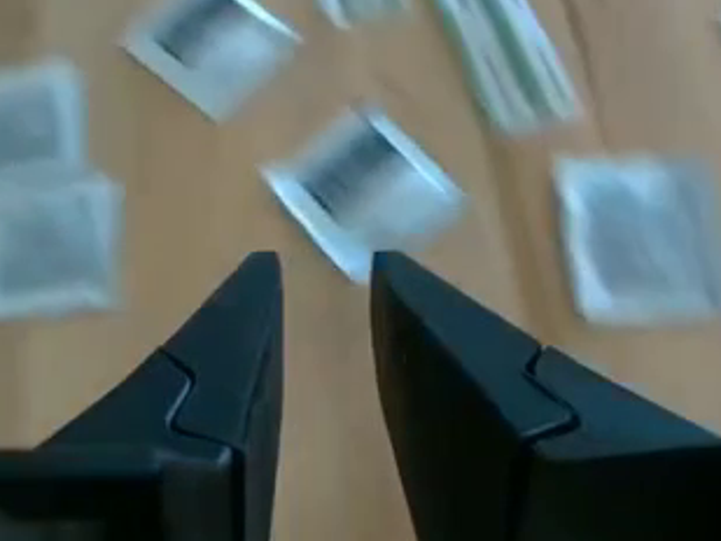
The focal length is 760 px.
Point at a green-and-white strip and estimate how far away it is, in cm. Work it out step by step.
Location: (521, 82)
Edges: (457, 48), (534, 13)
Size in pixels = √((534 − 457)² + (48 − 13)²) = 85 px
Physical size ≈ 3.5 cm
Distance = focal length × physical size ÷ size in pixels = 760 × 3.5 ÷ 85 = 31.3 cm
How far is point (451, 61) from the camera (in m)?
0.30
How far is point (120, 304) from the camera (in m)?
0.28
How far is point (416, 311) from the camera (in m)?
0.09
